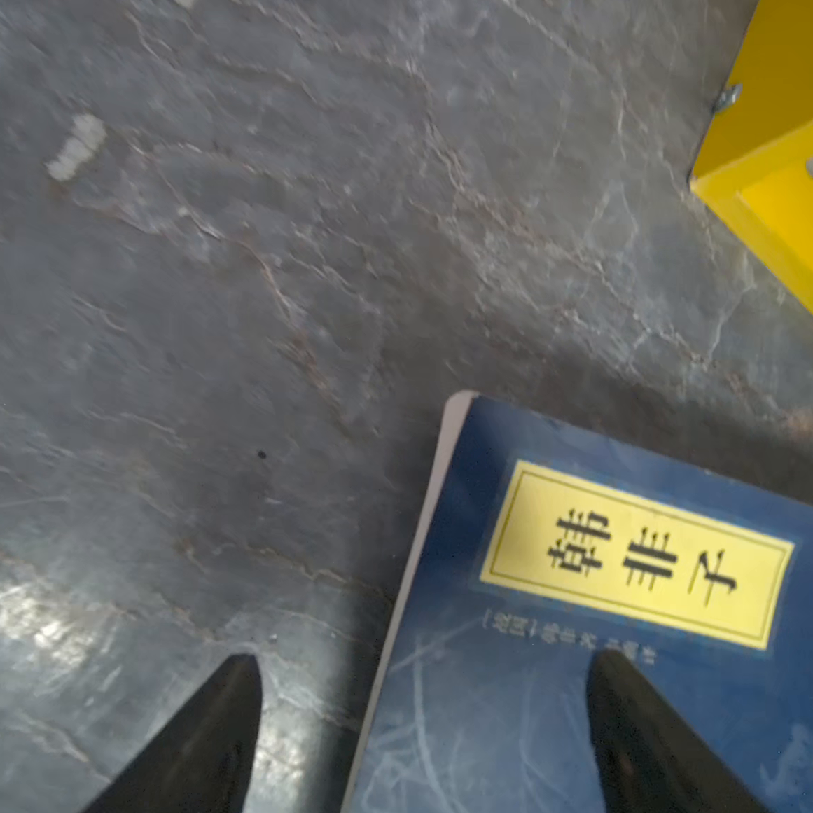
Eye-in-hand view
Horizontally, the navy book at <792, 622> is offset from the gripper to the right.
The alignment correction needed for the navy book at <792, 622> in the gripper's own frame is 4.3 inches to the right and 1.0 inches down.
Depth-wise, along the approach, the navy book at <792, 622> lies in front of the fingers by 1.3 inches.
